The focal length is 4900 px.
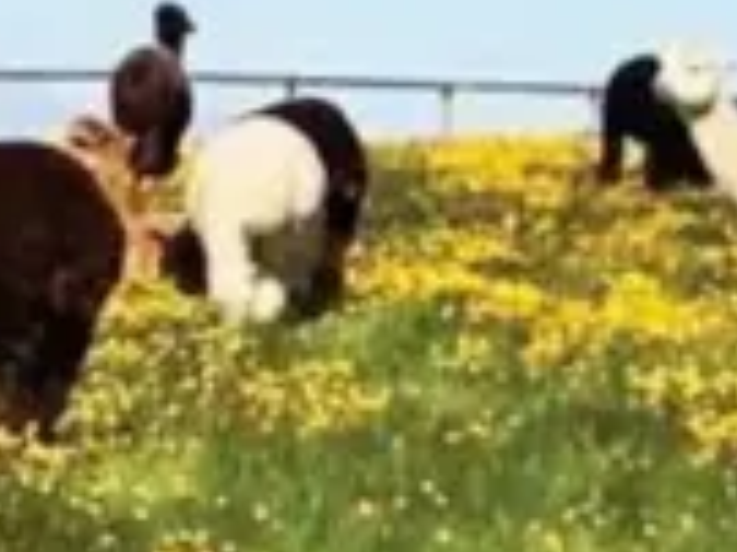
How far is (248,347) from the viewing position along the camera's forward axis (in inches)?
958

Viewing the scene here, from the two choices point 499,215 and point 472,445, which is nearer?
point 472,445

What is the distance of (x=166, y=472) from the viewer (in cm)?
1808

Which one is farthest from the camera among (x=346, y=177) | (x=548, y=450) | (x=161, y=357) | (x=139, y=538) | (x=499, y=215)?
(x=499, y=215)

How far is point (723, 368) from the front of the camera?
23.1 meters

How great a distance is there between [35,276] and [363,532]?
12.3 ft

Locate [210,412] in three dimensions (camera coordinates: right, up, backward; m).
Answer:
(-0.65, -0.57, -20.63)

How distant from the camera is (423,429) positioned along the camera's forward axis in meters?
19.9

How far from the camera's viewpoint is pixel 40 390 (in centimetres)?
1937

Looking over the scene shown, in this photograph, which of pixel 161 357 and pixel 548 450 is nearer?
pixel 548 450

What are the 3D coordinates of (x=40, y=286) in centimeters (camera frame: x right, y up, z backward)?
(-126, -4, -1931)

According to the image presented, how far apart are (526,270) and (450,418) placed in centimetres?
1054

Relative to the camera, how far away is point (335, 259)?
28654 millimetres

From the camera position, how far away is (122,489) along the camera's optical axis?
1761 cm

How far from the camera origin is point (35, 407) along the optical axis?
19.3m

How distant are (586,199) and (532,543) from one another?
76.4ft

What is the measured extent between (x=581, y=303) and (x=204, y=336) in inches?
126

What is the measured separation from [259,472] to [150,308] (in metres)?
8.77

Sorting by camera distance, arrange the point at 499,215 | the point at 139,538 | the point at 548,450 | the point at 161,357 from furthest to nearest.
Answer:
the point at 499,215
the point at 161,357
the point at 548,450
the point at 139,538

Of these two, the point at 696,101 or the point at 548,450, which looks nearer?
the point at 548,450

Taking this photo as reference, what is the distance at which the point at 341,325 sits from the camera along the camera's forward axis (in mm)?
25783

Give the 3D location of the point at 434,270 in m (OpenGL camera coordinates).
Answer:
(0.40, 0.03, -29.86)

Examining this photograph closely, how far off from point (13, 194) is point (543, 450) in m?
2.34
